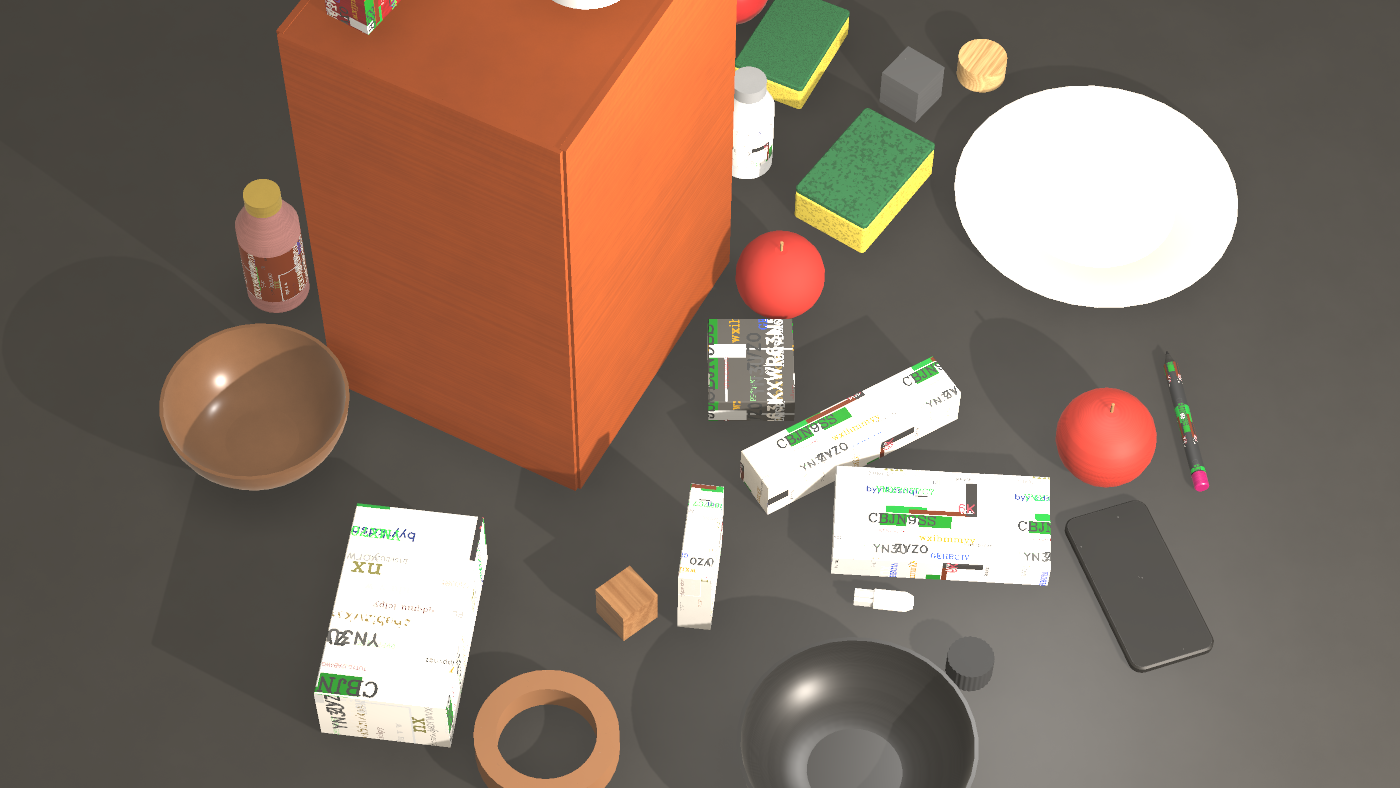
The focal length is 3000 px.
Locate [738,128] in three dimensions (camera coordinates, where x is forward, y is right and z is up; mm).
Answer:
(2530, 32, 224)

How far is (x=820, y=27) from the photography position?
8.669 feet

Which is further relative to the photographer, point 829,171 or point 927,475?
point 829,171

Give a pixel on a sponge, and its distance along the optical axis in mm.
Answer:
(795, 46), 2630 mm

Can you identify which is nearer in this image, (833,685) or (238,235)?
(833,685)

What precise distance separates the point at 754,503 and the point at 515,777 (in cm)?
31.5

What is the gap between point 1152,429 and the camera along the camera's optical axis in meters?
2.372

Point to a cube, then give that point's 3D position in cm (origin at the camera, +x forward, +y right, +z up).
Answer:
(911, 84), at (259.5, 18.3, 26.7)

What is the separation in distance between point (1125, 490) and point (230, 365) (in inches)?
28.69

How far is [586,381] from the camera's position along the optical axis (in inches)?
90.63

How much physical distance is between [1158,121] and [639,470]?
57.1 cm

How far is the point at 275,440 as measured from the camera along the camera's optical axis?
7.943 feet

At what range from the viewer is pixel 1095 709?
229.2cm

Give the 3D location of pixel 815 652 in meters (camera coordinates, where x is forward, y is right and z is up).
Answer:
(2.270, 0.087, -0.195)

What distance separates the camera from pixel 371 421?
2.437 m

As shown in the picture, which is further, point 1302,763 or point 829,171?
point 829,171

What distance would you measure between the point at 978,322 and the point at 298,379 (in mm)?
563

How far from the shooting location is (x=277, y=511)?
2.387 m

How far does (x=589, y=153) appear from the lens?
2.098 meters
